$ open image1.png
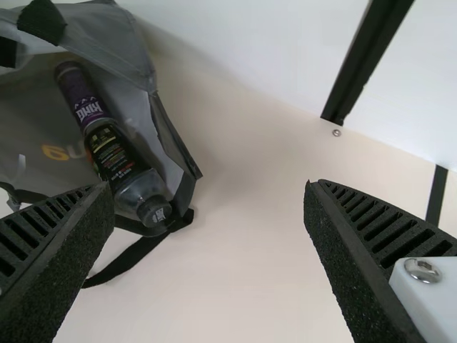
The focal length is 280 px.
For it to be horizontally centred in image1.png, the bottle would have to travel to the right.
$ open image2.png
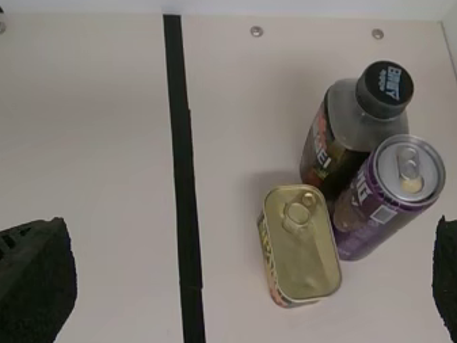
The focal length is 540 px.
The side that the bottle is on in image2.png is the right.
